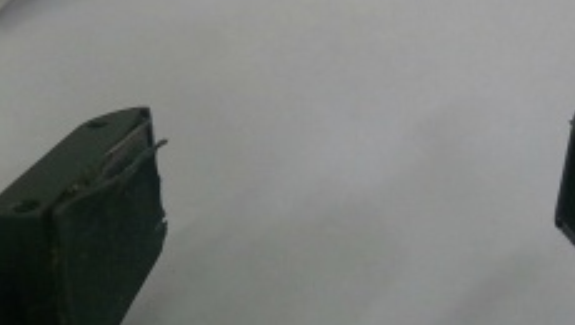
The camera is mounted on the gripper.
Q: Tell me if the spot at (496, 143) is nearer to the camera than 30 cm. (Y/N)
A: Y.
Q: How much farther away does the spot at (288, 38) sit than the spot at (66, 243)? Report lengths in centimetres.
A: Estimated 8.3 cm.
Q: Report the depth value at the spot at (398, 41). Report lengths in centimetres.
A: Roughly 15.8 cm.
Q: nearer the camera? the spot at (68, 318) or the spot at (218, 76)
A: The spot at (68, 318) is in front.
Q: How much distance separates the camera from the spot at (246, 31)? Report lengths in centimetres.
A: Roughly 15.4 cm from the viewpoint.
